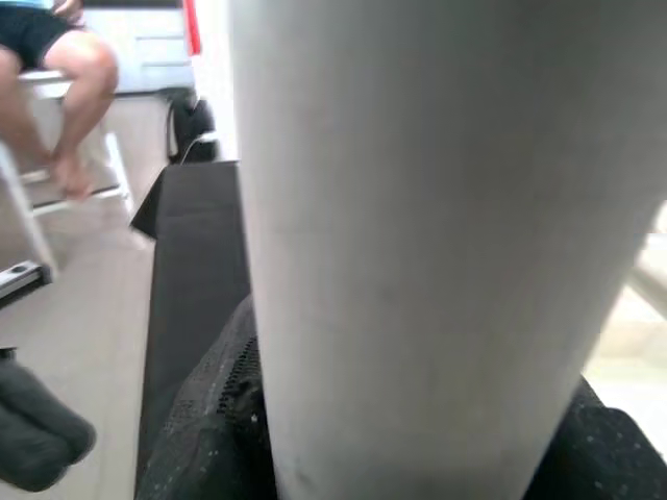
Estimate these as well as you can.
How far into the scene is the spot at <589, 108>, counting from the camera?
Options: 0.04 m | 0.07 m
0.04 m
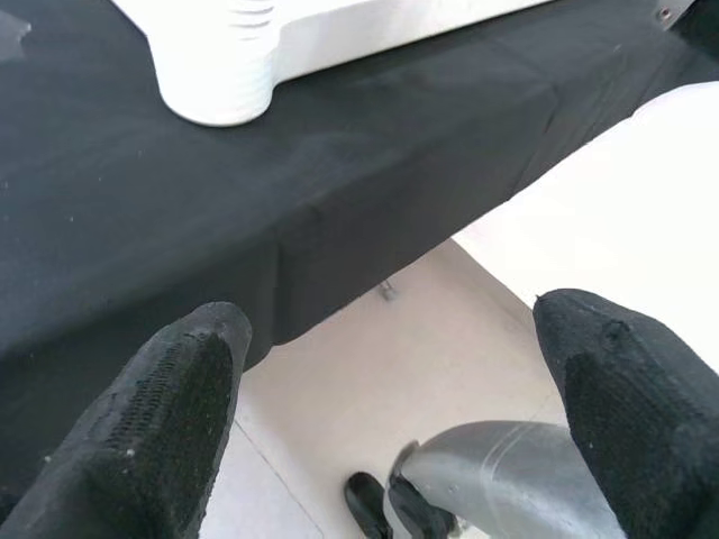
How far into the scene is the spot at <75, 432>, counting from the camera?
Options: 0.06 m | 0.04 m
0.06 m
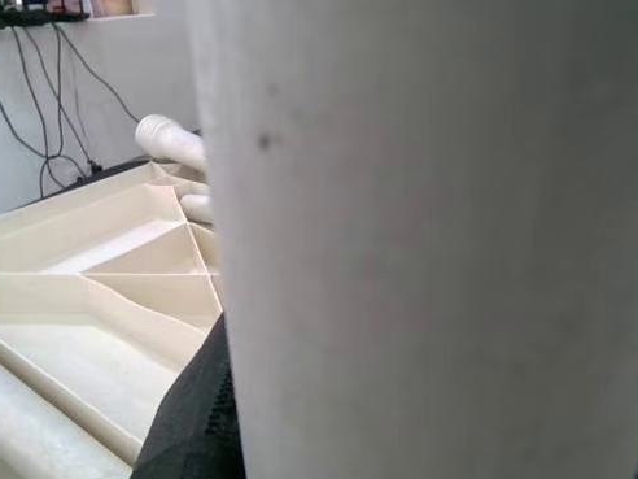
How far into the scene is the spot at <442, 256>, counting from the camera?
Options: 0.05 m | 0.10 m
0.05 m
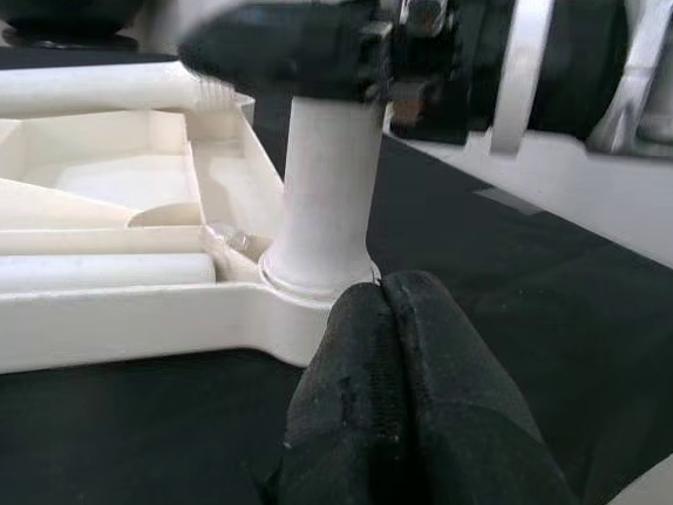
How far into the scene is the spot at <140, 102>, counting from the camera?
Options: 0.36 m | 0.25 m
0.36 m
